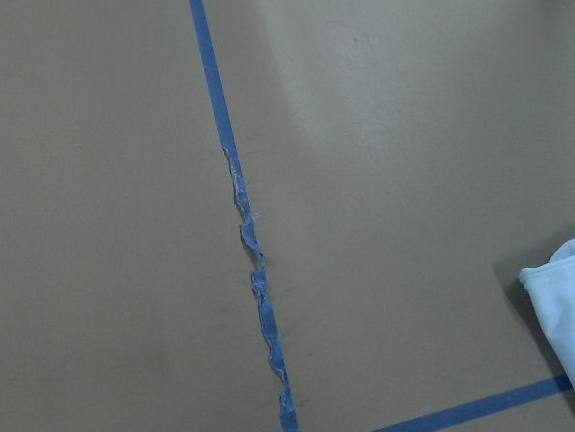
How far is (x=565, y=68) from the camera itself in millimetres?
410

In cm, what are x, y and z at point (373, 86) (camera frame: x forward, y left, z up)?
(36.4, -6.7, 10.1)

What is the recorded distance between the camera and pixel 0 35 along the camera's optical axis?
321 millimetres

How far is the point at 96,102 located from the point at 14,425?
0.668ft

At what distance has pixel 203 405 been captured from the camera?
0.261 m

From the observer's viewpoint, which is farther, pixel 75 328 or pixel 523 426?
pixel 523 426

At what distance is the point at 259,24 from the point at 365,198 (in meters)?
0.162

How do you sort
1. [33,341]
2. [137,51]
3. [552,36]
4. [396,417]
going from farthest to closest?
[552,36]
[137,51]
[396,417]
[33,341]

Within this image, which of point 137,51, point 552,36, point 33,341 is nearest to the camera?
point 33,341

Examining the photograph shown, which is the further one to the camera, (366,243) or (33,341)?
(366,243)

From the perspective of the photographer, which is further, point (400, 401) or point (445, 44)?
point (445, 44)

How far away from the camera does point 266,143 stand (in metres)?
0.328

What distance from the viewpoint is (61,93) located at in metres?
0.313

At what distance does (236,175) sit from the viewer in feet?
1.035

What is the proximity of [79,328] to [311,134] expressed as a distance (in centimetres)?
19.9

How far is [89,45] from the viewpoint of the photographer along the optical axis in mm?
331

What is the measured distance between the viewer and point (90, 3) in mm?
344

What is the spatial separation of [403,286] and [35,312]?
0.748 ft

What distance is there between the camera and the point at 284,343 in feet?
0.923

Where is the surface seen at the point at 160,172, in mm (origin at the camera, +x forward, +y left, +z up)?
(306, 85, 29)

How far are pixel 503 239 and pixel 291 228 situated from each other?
6.17 inches

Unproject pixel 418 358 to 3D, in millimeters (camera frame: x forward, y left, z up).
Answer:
(293, -84, -91)

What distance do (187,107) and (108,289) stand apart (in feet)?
0.447
